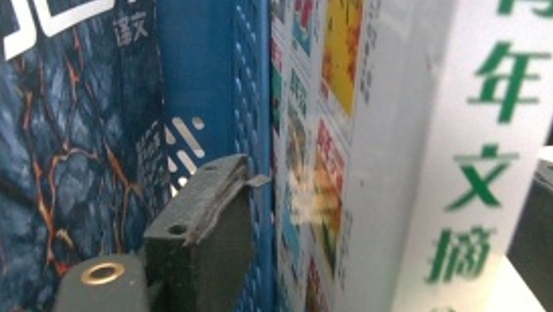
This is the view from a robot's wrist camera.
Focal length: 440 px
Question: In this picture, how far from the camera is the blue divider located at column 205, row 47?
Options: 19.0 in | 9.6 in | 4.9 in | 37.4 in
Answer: 9.6 in

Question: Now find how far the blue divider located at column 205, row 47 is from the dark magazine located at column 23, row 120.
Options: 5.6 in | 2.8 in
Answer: 5.6 in

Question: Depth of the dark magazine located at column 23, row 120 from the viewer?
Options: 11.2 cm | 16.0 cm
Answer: 11.2 cm

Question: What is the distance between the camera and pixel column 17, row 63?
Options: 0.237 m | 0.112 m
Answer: 0.112 m

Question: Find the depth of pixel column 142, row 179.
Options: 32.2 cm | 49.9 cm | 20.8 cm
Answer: 20.8 cm

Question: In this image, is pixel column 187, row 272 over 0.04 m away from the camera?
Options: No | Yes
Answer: Yes

